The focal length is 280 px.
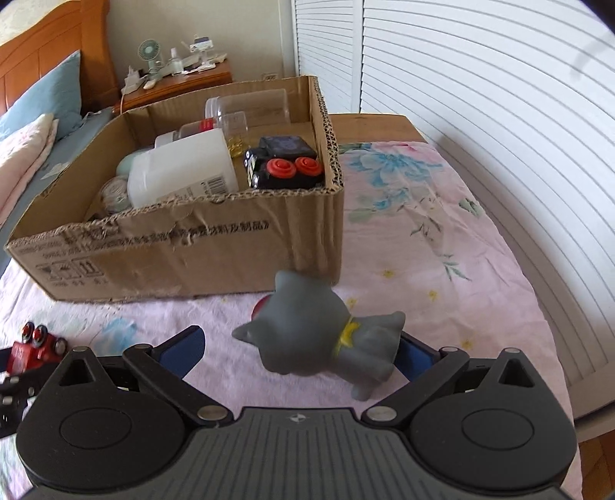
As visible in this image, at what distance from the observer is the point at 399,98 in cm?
48.3

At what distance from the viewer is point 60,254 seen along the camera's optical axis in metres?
0.14

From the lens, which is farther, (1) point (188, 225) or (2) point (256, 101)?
(2) point (256, 101)

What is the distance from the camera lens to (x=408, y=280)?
0.18 metres

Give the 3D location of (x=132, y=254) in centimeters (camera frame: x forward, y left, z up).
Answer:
(14.7, 9.6, 0.5)

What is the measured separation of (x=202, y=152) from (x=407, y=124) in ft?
0.94

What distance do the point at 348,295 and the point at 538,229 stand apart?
290mm

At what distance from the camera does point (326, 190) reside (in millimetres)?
125

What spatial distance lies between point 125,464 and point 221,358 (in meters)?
0.13

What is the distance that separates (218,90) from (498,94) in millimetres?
356

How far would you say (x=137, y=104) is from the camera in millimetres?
817

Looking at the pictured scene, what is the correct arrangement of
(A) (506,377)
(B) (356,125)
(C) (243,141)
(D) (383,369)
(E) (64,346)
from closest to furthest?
(A) (506,377) < (D) (383,369) < (E) (64,346) < (C) (243,141) < (B) (356,125)

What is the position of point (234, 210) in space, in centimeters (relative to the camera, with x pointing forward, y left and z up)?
(12.7, 2.9, 2.4)

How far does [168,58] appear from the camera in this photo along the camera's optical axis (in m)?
0.97

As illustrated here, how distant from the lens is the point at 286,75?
1.23 metres

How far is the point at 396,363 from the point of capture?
0.384 feet

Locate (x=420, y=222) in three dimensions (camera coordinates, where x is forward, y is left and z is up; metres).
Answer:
(0.214, -0.099, 0.033)

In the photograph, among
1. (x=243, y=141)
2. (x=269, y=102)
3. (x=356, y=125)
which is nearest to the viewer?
(x=243, y=141)

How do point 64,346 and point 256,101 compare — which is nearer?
point 64,346

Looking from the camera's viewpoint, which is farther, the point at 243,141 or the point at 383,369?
the point at 243,141

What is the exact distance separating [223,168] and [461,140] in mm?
371

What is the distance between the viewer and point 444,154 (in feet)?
1.36

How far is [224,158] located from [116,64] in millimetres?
1329
